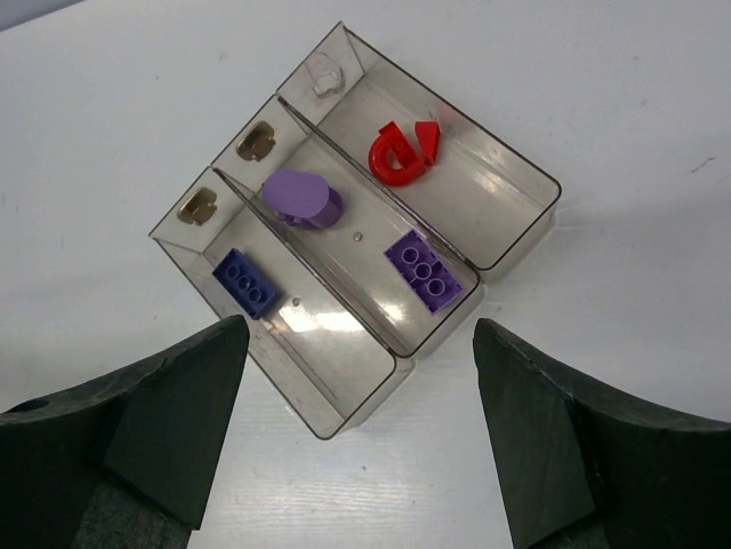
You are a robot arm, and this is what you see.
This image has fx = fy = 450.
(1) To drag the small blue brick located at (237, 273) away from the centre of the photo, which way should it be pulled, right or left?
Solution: left
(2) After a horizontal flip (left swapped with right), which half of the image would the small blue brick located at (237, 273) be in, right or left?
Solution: right
